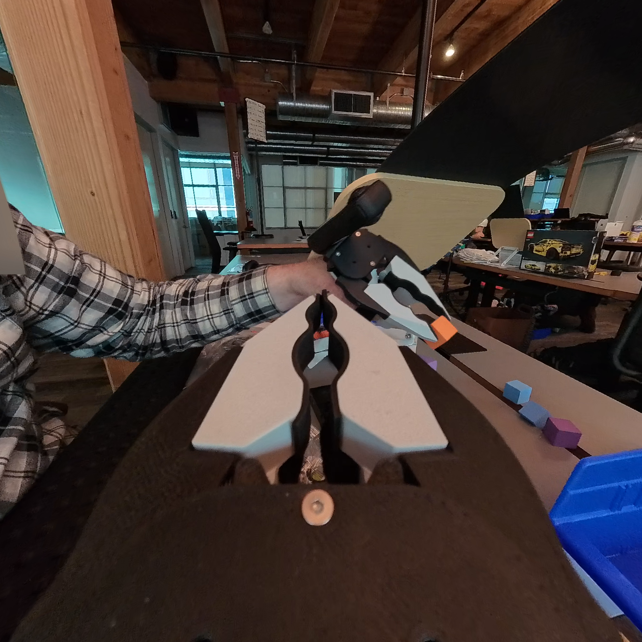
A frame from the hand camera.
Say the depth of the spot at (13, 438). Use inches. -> 10.4 in
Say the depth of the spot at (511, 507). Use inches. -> 2.1 in
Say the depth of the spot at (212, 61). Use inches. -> 163.3 in
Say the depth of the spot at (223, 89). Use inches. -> 169.2 in
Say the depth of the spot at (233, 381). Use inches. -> 3.2 in
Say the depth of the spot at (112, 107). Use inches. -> 27.0 in
